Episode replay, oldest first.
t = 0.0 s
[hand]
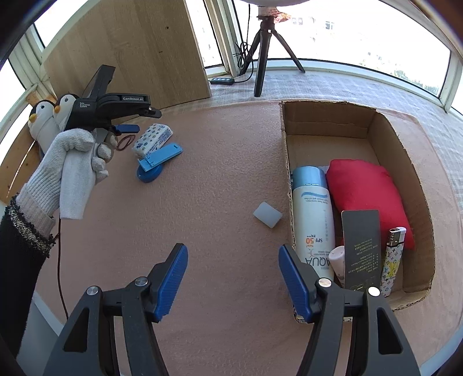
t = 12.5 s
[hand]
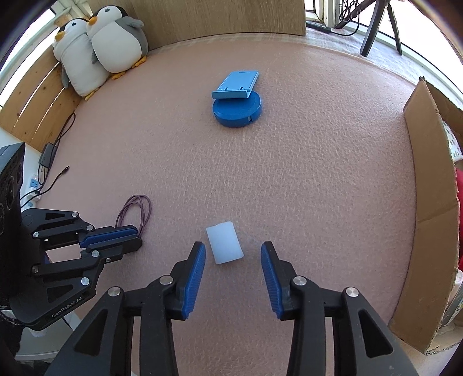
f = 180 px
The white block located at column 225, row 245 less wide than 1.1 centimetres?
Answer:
No.
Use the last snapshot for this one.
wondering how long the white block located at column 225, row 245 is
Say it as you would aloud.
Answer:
Three centimetres.
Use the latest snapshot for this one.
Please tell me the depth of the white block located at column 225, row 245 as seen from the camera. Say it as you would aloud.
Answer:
Thirteen centimetres.
